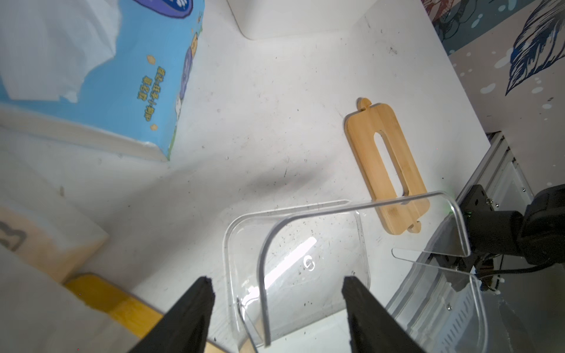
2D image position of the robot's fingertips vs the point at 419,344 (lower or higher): Higher.
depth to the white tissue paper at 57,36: 0.10 metres.
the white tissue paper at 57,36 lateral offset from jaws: Left 0.11 metres.
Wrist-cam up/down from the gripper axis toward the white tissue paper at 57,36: Up.
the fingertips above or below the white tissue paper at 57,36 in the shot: Below.
